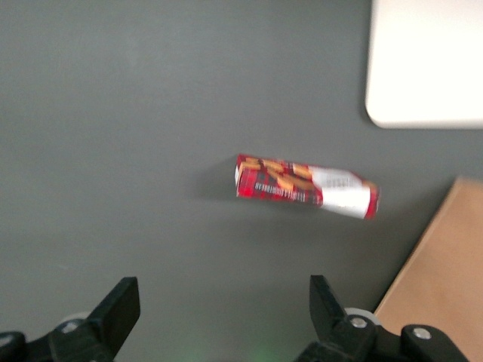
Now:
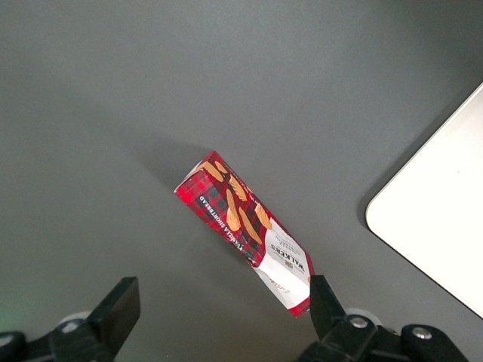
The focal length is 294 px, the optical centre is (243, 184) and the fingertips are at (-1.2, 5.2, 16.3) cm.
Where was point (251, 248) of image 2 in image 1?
[310, 194]
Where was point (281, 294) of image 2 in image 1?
[351, 211]
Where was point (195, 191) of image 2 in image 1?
[249, 185]
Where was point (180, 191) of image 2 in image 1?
[241, 191]
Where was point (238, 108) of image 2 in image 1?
[234, 115]
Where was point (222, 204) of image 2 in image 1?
[271, 179]
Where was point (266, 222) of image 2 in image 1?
[307, 171]
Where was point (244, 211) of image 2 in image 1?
[288, 174]
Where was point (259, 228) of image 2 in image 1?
[305, 178]
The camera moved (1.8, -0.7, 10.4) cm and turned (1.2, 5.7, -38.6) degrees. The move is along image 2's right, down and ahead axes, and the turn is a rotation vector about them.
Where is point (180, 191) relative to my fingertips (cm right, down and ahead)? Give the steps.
In image 1: (241, 191)
Lens distortion: small
With the camera's turn undone = (241, 191) rotated by (-1.2, -5.7, 38.6) degrees = (208, 184)
Disparity in x = 208 - 180 = 28 px
Pixels from centre = 208 - 243 = -35 px
Depth = (focal length * move right - pixels from centre * move ahead) / disparity = (294 * 1.8 - (-35) * 10.4) / 28 = (529.2 - (-364)) / 28 = 893.2 / 28 = 31.9 cm
Right of the camera = (x - centre x) * depth / focal length = (180 - 243) * 31.9 / 294 = -6.8 cm
Down from the camera = (y - centre y) * depth / focal length = (191 - 184) * 31.9 / 294 = 0.8 cm
Offset = (right, down, depth) - fingertips = (-6.8, 0.8, 31.9) - (-1.2, 5.2, 16.3) = (-5.6, -4.4, 15.6) cm
Between the fingers? no
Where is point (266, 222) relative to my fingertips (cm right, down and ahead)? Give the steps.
In image 1: (307, 171)
Lens distortion: small
With the camera's turn undone = (307, 171) rotated by (-1.2, -5.7, 38.6) degrees = (271, 210)
Disparity in y = 210 - 222 = -12 px
Pixels from centre = 210 - 184 = 26 px
Depth = (focal length * move down - pixels from centre * move ahead) / disparity = (294 * (-0.7) - 26 * 10.4) / (-12) = (-205.8 - 270.4) / (-12) = -476.2 / (-12) = 39.7 cm
Right of the camera = (x - centre x) * depth / focal length = (266 - 243) * 39.7 / 294 = 3.1 cm
Down from the camera = (y - centre y) * depth / focal length = (222 - 184) * 39.7 / 294 = 5.1 cm
Offset = (right, down, depth) - fingertips = (3.1, 5.1, 39.7) - (-1.2, 5.2, 16.3) = (4.3, -0.1, 23.4) cm
Between the fingers? no
